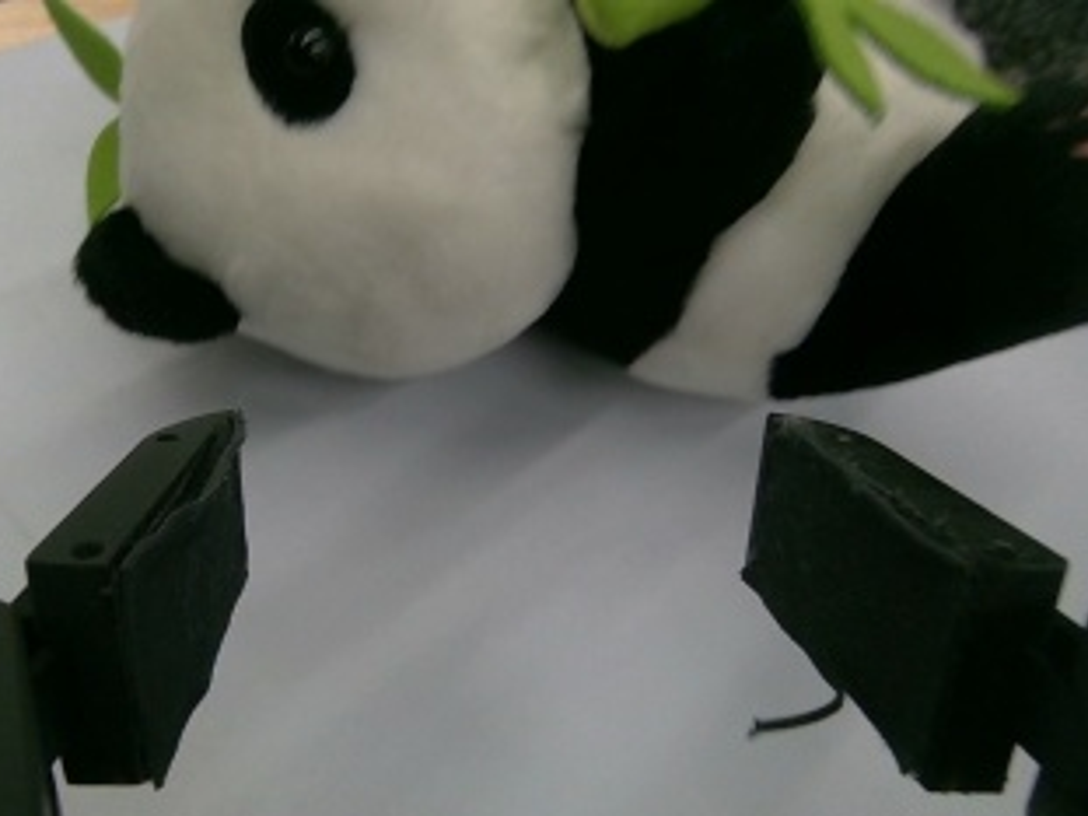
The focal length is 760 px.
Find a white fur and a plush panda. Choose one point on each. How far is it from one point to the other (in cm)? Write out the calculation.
White fur: pixel (376, 225), depth: about 15.6 cm
Plush panda: pixel (425, 176), depth: about 15.0 cm
Gap in the image plane: about 1.3 cm
Depth gap = 15.6 - 15.0 = 0.6 cm
Straight-line distance = sqrt(gap in the image plane^2 + depth gap^2) = sqrt(1.3^2 + 0.6^2) = 1.4 cm
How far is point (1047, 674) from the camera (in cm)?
6.4
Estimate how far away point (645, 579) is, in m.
0.198
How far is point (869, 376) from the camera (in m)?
0.189
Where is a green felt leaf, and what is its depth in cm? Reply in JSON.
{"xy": [96, 54], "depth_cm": 19.4}
